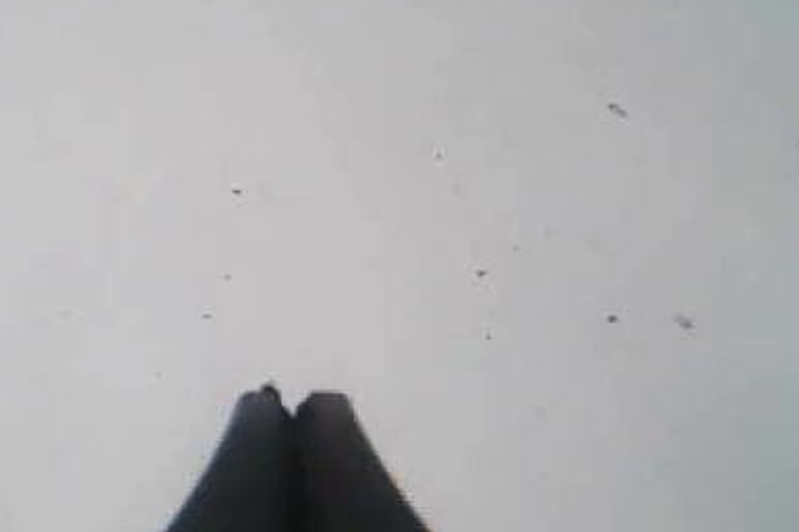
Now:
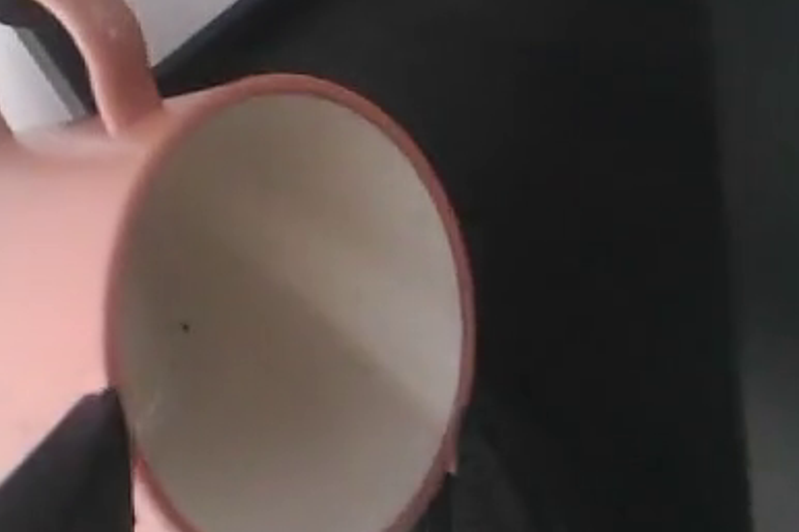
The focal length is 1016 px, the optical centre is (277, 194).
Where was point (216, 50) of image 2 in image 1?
out of view
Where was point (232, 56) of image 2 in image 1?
out of view
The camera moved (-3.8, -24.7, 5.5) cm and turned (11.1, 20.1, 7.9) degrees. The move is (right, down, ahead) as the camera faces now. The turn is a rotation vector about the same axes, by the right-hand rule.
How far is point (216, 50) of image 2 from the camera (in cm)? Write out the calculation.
In image 1: out of view, so can't triangulate
Depth ≈ 36.5 cm
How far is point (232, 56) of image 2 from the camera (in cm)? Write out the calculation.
In image 1: out of view, so can't triangulate
Depth ≈ 36.7 cm
